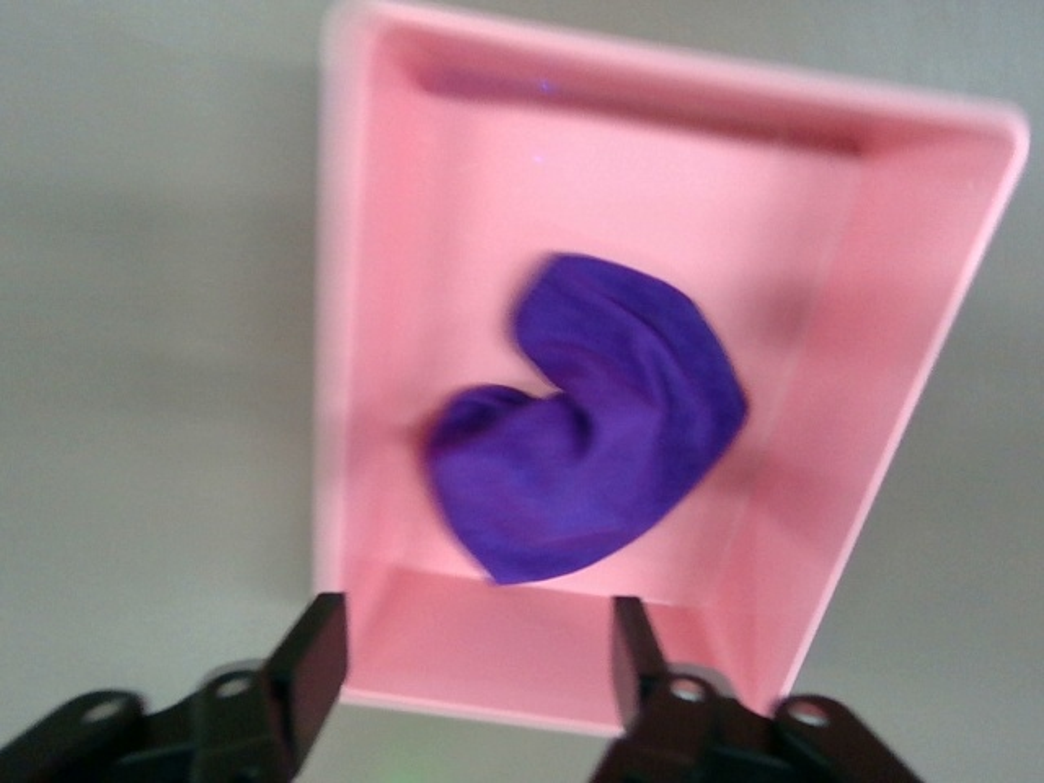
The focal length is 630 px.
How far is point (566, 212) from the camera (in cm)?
32.9
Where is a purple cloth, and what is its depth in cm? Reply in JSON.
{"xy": [548, 482], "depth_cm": 33.0}
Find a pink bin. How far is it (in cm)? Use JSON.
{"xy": [824, 211], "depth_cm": 32.6}
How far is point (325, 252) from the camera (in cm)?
34.0
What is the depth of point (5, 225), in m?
0.34
